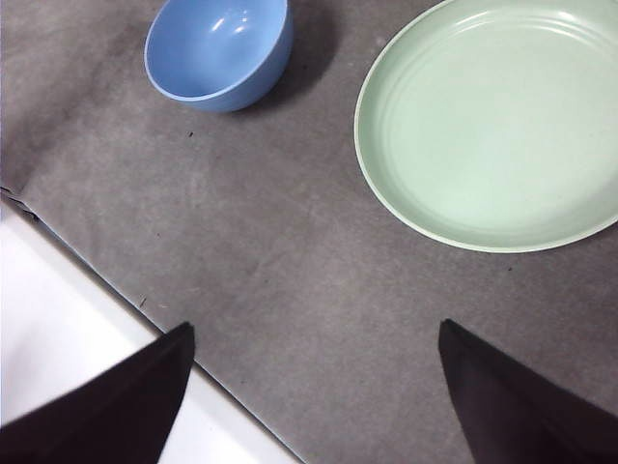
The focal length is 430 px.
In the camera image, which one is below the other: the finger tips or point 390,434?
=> point 390,434
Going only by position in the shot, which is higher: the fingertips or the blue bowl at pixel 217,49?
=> the blue bowl at pixel 217,49
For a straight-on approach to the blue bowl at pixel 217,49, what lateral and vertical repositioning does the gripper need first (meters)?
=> left 0.09 metres, then up 0.08 metres
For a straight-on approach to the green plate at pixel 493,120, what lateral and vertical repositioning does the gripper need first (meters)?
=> right 0.12 metres, then up 0.03 metres
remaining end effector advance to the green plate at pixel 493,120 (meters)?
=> 0.21 metres
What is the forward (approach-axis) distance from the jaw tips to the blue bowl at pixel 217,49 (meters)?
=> 0.35 metres
